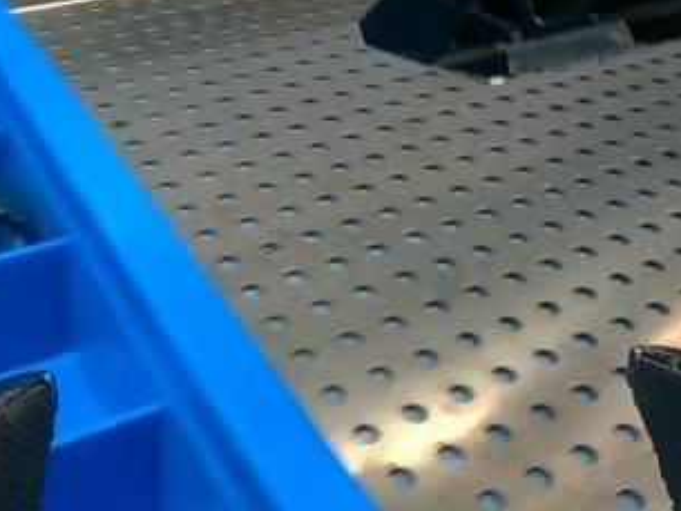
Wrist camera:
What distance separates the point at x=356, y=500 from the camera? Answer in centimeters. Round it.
About 13cm
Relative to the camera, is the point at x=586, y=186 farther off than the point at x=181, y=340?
Yes
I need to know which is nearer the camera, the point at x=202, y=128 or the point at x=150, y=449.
The point at x=150, y=449
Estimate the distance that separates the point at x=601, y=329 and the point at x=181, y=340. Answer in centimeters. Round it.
About 17cm
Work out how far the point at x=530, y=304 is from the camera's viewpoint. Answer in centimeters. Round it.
About 28cm
